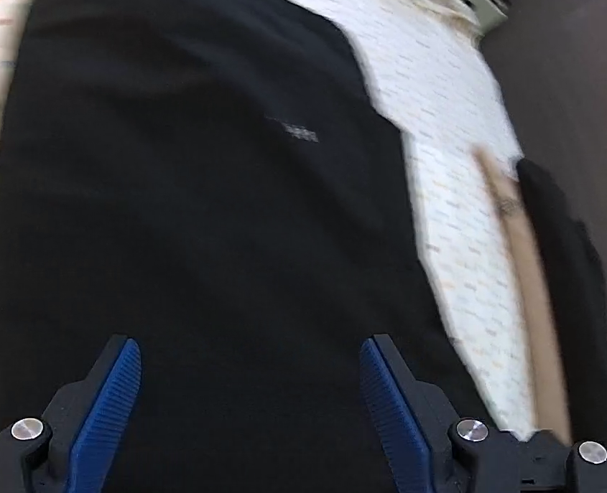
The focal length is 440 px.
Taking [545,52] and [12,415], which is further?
[545,52]

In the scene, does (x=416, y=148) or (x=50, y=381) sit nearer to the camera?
(x=50, y=381)

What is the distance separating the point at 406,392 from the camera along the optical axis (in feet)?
0.31

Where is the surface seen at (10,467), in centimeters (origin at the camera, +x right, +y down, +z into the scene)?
(-4.9, 4.0, 5.7)

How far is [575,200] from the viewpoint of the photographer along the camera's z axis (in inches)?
52.92

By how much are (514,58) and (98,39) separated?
173.4 centimetres

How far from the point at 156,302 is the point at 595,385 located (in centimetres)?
50.4

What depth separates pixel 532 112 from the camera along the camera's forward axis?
146.6cm

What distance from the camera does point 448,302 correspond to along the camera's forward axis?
0.41 metres

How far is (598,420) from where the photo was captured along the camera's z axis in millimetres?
418

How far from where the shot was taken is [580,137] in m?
1.32

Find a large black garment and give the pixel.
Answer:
(200, 215)

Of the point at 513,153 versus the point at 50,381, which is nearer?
the point at 50,381

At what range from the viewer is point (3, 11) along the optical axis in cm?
21.2

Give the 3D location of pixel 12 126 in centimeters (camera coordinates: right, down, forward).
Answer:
(-13.2, -5.5, 16.5)

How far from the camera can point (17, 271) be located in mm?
149

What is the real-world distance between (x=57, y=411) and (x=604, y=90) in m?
1.72

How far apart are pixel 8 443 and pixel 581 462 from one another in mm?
109
